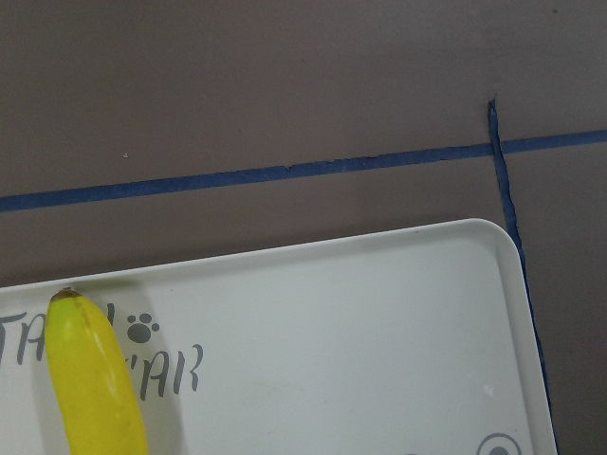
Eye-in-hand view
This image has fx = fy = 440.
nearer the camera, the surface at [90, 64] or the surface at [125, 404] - the surface at [125, 404]
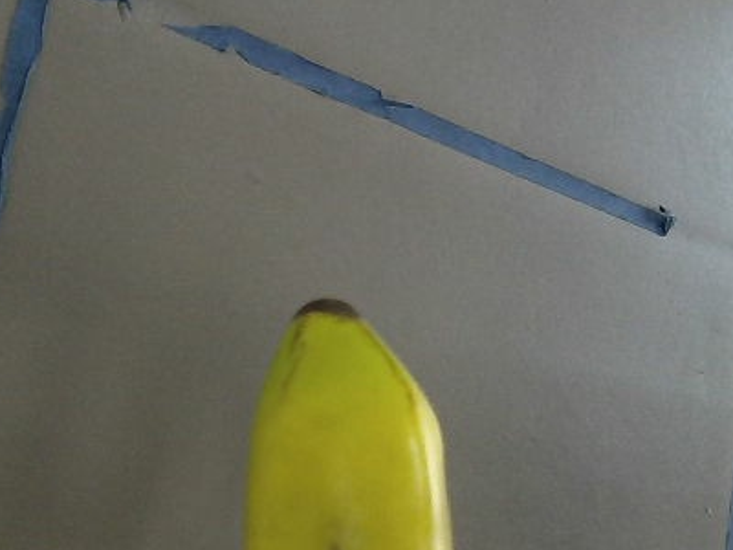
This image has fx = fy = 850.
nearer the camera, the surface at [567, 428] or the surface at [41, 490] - the surface at [41, 490]
